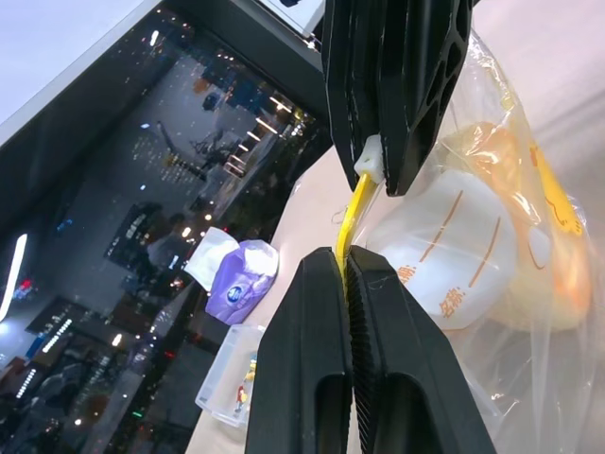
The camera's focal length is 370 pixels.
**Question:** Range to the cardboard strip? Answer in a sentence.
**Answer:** I can't find the cardboard strip in this picture.

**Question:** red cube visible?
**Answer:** no

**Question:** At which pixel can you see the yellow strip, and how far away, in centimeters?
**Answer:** (352, 217), 9.6 cm

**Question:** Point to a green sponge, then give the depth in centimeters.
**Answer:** I can't see the green sponge here.

